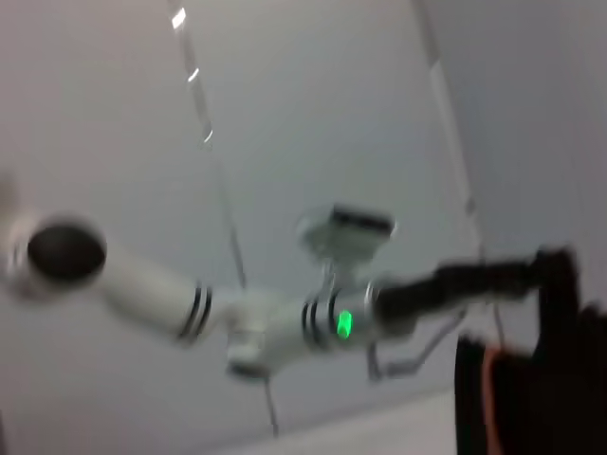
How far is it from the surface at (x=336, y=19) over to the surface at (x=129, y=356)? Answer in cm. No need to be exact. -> ~65 cm
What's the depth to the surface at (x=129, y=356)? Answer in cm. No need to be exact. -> Approximately 88 cm.
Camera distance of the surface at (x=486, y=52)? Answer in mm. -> Roughly 872 mm from the viewpoint.
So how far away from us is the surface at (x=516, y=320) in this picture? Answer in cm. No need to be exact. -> Roughly 94 cm from the viewpoint.
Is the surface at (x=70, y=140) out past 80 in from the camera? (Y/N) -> N.
